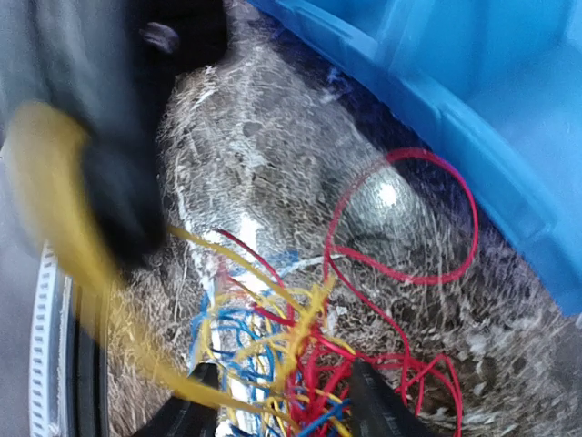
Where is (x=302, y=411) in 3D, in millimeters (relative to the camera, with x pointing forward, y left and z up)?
(127, -9, -89)

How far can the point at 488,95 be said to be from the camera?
176 millimetres

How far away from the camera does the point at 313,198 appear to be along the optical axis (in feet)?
0.635

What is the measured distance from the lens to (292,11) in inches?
8.16

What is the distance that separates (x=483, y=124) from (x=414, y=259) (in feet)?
0.260

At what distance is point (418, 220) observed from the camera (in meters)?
0.166

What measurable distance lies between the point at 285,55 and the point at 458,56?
16.7 centimetres

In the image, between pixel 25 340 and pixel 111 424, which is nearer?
pixel 111 424

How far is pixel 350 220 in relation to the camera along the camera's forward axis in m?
0.179

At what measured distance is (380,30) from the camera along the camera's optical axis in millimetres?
236

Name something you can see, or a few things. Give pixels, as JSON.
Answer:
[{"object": "taut yellow strand", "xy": [64, 200]}]

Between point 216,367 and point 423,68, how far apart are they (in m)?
0.164

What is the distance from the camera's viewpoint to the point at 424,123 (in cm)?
14.6

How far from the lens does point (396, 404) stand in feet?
0.212

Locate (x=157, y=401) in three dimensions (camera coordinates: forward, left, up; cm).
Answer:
(16.9, 8.1, -11.8)

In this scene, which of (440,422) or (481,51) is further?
(481,51)

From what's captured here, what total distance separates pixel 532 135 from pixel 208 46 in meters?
0.201

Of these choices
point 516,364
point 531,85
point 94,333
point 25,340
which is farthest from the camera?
point 25,340
